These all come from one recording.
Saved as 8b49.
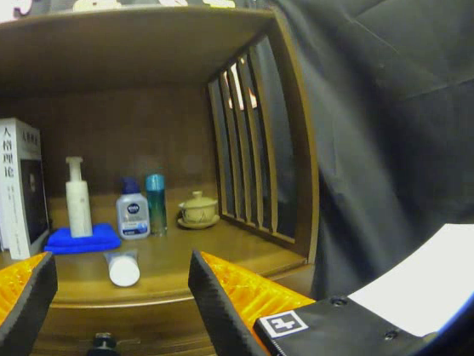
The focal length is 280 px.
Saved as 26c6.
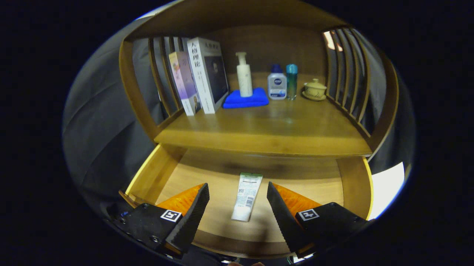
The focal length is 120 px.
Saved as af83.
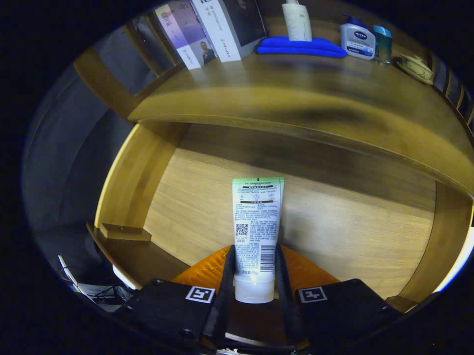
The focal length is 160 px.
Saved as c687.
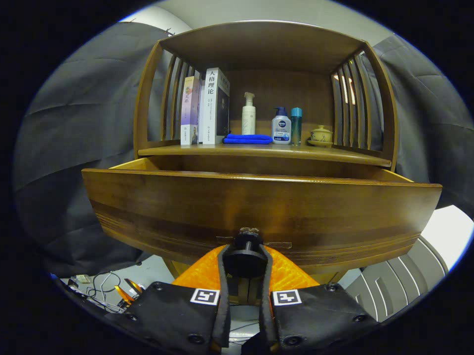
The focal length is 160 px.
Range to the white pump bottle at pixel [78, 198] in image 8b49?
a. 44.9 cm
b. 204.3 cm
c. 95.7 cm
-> a
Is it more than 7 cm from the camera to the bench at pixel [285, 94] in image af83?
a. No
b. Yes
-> b
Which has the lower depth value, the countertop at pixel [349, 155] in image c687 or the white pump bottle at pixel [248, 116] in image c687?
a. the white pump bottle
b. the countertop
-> b
